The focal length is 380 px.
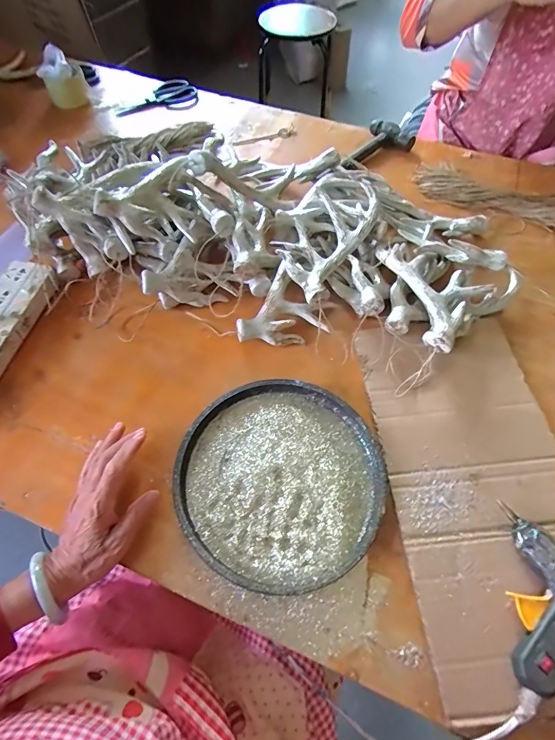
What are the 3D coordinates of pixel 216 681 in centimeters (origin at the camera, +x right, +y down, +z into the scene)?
(-7.2, 36.7, 44.3)

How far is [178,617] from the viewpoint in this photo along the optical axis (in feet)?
1.540

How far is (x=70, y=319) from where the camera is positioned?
556 millimetres

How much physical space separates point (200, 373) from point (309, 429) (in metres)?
0.175

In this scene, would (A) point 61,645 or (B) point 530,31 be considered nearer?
(A) point 61,645

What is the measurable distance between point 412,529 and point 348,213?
447 mm

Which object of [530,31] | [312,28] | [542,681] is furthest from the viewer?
[312,28]

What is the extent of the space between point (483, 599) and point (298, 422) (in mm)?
260

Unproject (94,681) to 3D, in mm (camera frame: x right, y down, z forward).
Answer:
(-187, 317, 383)

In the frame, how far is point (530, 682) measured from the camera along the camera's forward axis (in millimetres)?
328

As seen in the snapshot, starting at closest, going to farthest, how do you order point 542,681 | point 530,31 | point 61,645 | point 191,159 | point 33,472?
point 542,681
point 61,645
point 33,472
point 191,159
point 530,31

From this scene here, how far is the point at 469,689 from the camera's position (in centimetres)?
34.1

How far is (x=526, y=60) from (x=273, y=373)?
31.99 inches

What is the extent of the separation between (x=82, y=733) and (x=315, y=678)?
0.247 meters

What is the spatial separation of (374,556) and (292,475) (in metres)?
0.120

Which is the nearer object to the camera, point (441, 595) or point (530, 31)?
point (441, 595)

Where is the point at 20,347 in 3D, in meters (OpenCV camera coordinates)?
(-0.361, -0.031, 0.528)

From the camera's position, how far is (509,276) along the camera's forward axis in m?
0.569

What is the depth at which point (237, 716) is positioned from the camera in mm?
412

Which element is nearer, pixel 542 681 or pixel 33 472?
pixel 542 681

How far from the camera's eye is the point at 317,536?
40.4 centimetres

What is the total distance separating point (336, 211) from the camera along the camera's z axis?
22.81 inches

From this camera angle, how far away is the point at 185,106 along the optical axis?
92.8cm
